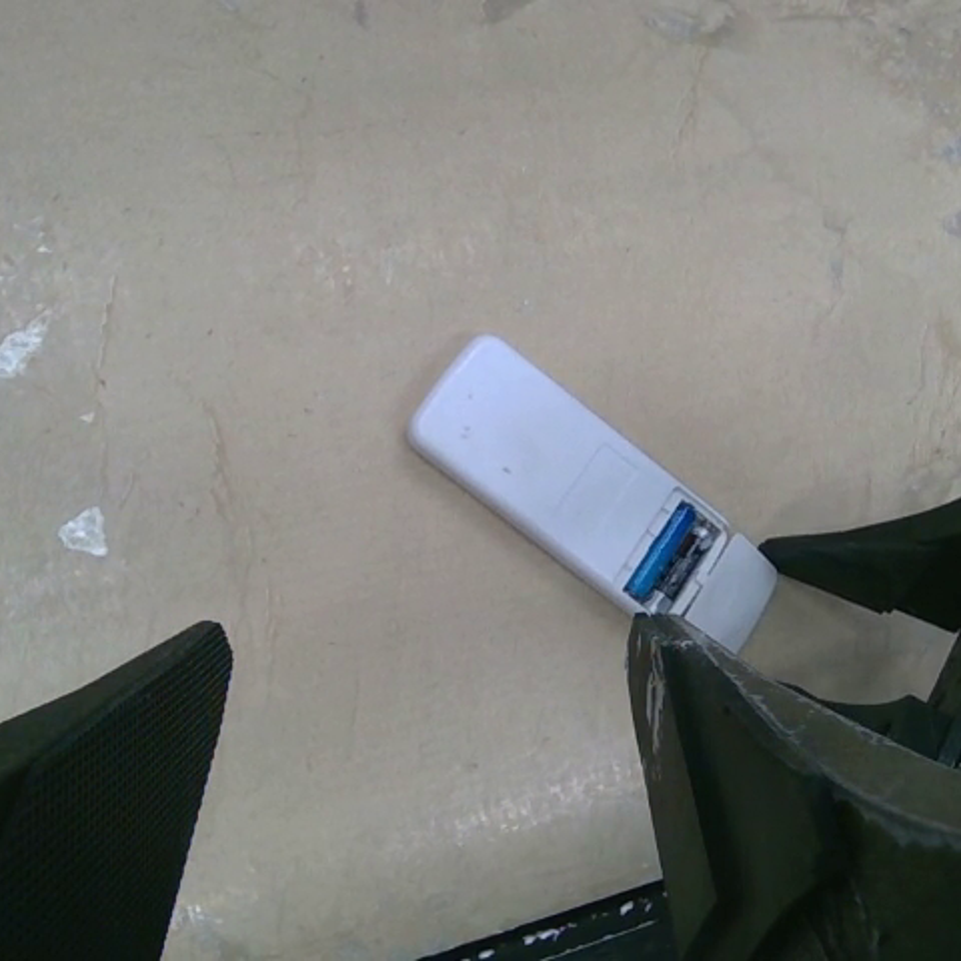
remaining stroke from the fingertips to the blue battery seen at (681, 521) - 5.4 inches.
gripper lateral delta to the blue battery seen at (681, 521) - 3.4 inches right.
